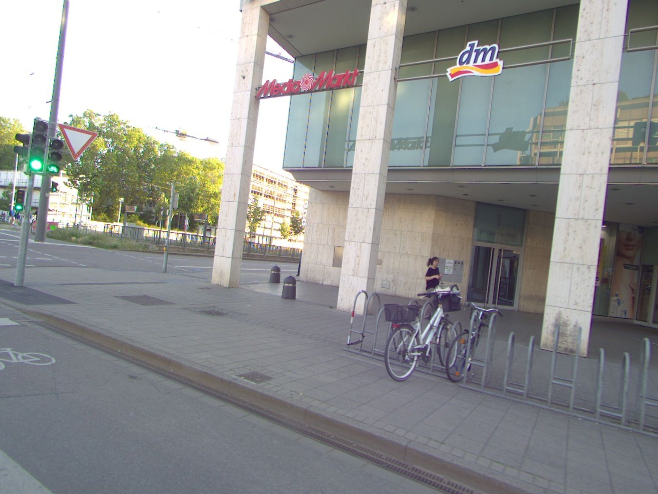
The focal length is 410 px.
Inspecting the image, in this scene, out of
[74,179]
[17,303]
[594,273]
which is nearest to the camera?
[17,303]

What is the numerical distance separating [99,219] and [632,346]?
85.3 m

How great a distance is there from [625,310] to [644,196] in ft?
25.7

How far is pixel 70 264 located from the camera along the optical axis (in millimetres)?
15415

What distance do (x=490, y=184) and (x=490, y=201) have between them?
3099 mm

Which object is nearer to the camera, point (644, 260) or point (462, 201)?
point (462, 201)

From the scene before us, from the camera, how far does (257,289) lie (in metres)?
14.6

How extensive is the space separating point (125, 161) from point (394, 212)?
7586cm

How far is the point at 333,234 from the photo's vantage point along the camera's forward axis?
18.5m

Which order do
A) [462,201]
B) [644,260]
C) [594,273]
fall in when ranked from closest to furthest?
1. [594,273]
2. [462,201]
3. [644,260]

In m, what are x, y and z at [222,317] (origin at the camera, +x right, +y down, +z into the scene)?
(-2.33, 1.48, 8.84)

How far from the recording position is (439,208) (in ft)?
54.0

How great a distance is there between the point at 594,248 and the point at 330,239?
11546 mm

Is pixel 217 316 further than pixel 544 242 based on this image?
No

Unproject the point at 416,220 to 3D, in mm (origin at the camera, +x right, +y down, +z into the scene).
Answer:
(3617, -1069, 16786)

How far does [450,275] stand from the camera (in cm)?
1655

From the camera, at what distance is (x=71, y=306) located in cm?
771

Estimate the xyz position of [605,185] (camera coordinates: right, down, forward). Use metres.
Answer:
(5.64, -1.21, 8.33)

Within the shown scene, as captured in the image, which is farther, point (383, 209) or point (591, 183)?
point (383, 209)

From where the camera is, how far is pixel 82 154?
31.8 ft

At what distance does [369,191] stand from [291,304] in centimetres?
383

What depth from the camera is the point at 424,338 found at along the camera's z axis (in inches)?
217

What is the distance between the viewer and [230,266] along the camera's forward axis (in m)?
13.6
